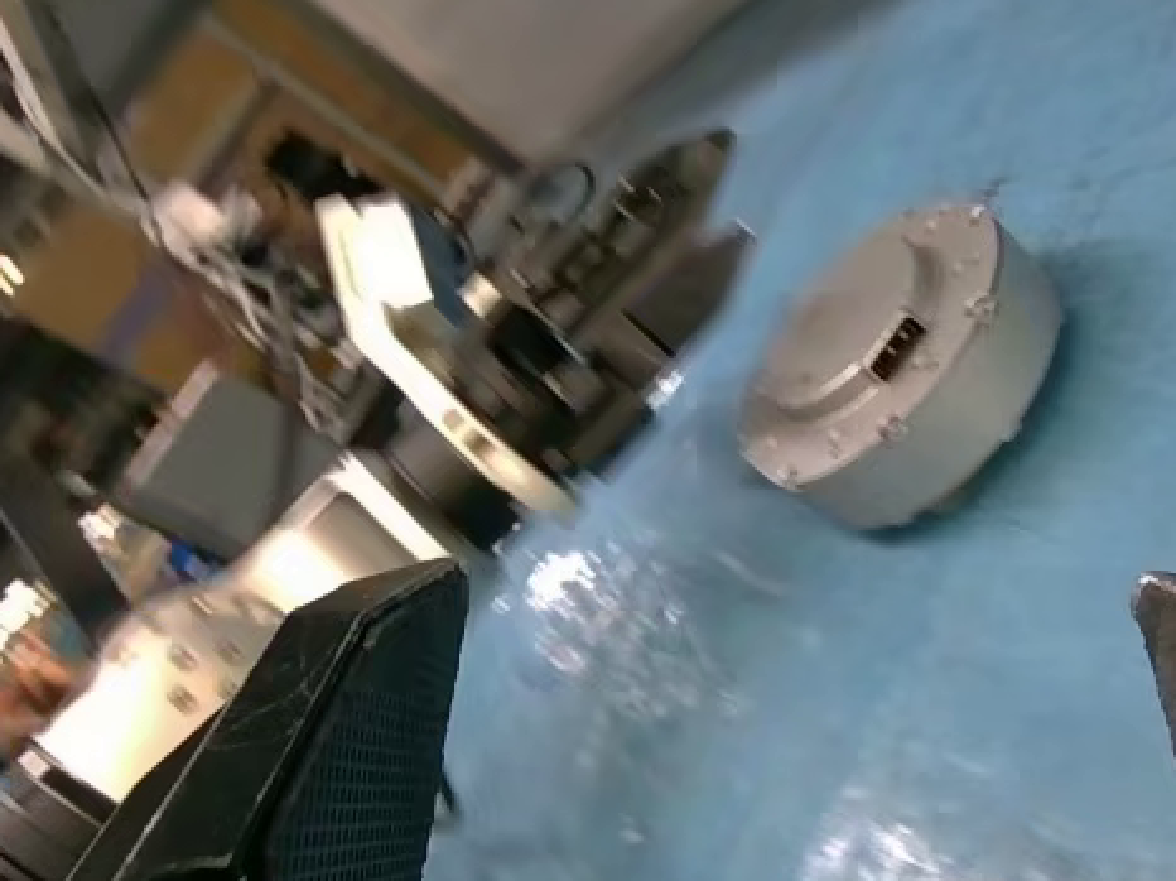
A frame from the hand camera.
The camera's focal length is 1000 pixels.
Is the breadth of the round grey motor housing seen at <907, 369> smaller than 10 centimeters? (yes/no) yes
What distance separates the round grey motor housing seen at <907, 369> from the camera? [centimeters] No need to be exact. 24
